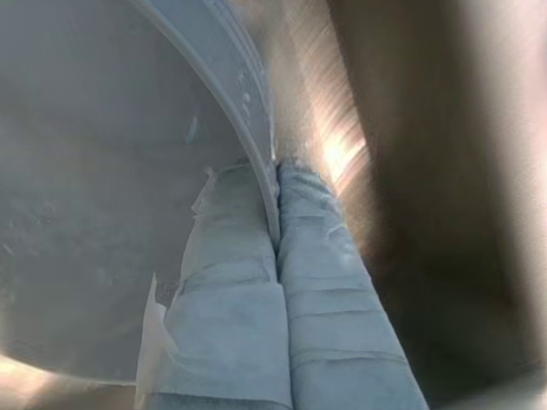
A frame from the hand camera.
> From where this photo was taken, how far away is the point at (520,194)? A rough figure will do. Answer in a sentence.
The distance from the camera to the point at (520,194) is 351 millimetres.
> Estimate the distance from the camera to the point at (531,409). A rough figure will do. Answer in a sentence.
The point at (531,409) sits 362 millimetres from the camera.
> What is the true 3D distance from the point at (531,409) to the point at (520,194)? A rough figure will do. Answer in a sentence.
Measured in 3D, the distance from the point at (531,409) to the point at (520,194) is 134 millimetres.
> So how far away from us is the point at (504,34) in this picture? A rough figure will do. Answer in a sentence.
The estimated depth of the point at (504,34) from the camera is 332 millimetres.
